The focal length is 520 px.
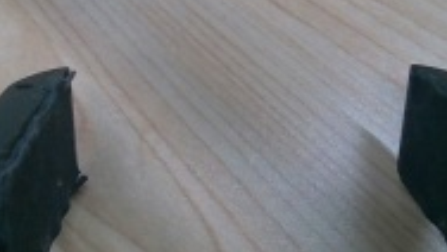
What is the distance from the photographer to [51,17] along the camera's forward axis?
0.121m

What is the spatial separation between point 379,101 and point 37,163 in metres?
0.076

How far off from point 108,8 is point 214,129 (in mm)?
41

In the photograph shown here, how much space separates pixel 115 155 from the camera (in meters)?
0.108

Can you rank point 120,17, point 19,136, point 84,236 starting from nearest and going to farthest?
point 19,136
point 84,236
point 120,17

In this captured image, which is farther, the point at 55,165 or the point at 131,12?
the point at 131,12

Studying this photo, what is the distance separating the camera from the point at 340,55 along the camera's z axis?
0.395 feet

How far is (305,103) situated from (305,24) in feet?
0.069

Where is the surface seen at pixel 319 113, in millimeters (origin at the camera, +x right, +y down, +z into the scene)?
(21, -3, 114)

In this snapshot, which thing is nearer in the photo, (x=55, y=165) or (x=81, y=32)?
(x=55, y=165)

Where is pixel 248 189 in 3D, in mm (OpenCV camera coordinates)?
(5, 12, 107)

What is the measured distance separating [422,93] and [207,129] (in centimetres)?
4.4

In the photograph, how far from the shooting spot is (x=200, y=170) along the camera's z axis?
10.8 centimetres

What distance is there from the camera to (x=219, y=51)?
0.119m

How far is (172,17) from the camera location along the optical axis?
0.402 ft

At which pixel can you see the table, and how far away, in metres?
[227,53], 0.119 metres

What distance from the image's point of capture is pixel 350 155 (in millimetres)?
111

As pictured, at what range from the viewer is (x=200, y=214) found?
10.4cm
